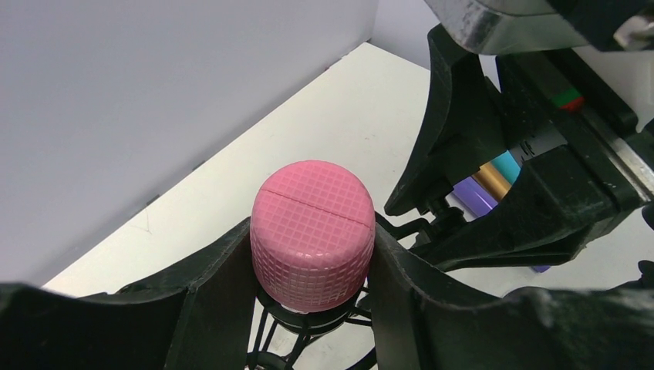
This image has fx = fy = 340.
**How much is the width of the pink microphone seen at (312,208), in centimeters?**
3.9 cm

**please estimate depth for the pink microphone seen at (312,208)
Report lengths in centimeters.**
10.4 cm

